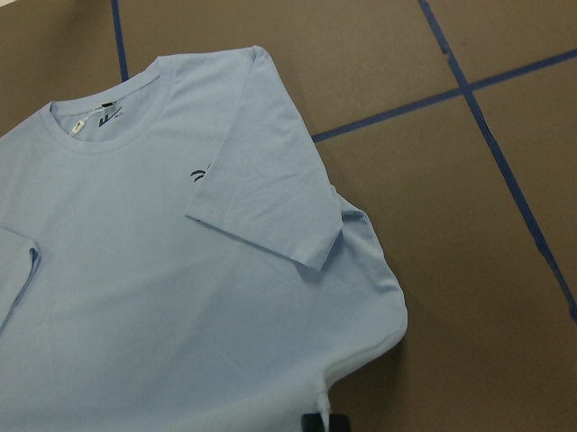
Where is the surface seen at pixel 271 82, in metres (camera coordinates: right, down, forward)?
(-0.022, -0.166, 0.522)

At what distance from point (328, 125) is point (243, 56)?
0.16m

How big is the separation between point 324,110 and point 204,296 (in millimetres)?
256

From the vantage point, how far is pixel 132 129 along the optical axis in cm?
53.8

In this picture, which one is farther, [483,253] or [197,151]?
[197,151]

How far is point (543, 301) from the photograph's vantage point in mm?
392

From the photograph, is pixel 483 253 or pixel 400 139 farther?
pixel 400 139

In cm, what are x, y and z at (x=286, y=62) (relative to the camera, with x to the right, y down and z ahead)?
(-0.4, -19.4, 52.9)

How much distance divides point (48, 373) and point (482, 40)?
62.0 cm

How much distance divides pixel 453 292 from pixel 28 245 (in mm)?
491

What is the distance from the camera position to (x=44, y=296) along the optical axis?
0.48 metres

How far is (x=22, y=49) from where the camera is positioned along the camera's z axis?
62.2cm

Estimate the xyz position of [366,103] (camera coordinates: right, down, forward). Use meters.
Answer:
(0.090, -0.131, 0.490)

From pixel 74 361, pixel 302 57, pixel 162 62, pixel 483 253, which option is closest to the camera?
pixel 483 253

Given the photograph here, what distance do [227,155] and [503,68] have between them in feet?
1.09

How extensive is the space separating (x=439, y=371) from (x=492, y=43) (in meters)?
0.37

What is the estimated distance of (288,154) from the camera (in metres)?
0.48

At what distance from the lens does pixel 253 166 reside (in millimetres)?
488

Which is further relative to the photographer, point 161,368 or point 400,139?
point 400,139

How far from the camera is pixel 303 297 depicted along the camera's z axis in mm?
432

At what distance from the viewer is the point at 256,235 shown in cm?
46.2

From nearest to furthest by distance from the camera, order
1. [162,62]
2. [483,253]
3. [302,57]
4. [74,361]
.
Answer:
[483,253] < [74,361] < [302,57] < [162,62]

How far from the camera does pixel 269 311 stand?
1.421 feet
